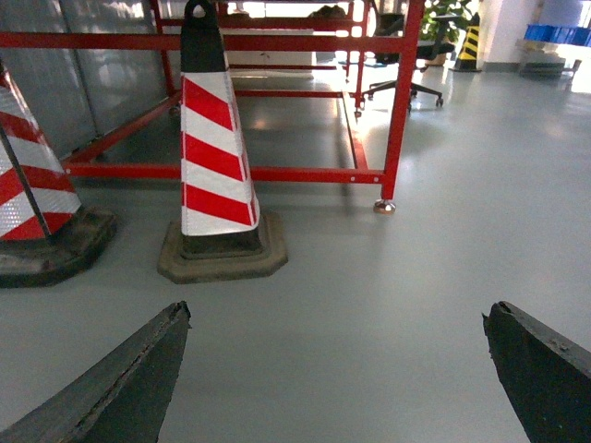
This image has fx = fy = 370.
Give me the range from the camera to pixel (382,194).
1343 millimeters.
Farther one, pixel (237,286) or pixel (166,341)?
Pixel (237,286).
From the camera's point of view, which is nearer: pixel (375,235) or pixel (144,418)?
Pixel (144,418).
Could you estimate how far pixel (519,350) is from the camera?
86 millimeters.
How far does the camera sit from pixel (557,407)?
77 millimeters.
